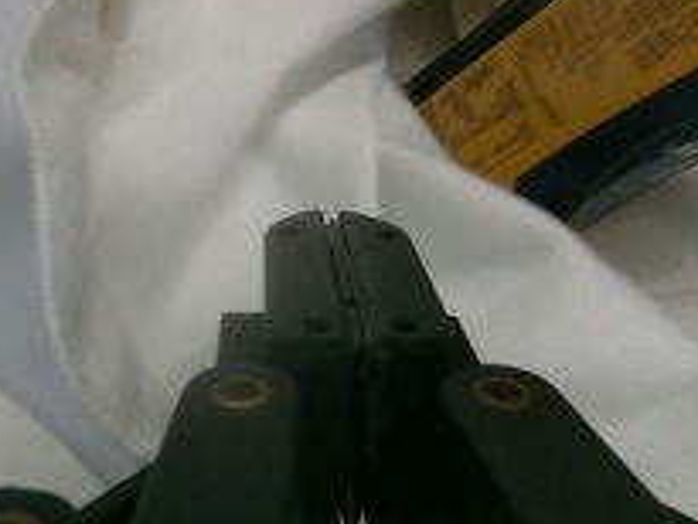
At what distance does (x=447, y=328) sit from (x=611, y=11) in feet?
0.256

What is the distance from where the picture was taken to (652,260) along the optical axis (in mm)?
185

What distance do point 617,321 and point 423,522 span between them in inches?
1.68

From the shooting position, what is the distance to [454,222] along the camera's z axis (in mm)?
125

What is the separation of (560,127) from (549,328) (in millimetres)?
52

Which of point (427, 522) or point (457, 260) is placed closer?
point (427, 522)

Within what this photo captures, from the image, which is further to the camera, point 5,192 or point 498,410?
point 5,192

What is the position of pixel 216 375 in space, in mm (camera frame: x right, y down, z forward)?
(-14, 12, 75)

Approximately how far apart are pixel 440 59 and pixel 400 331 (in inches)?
4.18

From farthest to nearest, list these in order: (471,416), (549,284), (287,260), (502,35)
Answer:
(502,35), (549,284), (287,260), (471,416)

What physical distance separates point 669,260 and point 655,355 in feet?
0.287

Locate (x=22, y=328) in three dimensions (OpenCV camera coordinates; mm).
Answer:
(-68, 14, 146)

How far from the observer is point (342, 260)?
9.6 cm

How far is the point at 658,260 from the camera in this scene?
0.185 meters

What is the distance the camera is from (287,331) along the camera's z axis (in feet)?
0.262

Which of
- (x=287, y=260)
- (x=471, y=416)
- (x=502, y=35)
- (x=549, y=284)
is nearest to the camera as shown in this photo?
(x=471, y=416)

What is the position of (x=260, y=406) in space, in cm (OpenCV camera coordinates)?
(-0.9, 1.4, 7.1)

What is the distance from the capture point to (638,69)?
0.132m

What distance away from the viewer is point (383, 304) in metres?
0.085

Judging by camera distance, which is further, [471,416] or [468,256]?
[468,256]

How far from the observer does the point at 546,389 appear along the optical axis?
0.076 m

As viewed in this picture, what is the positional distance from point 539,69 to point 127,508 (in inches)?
4.52

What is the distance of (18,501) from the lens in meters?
0.059
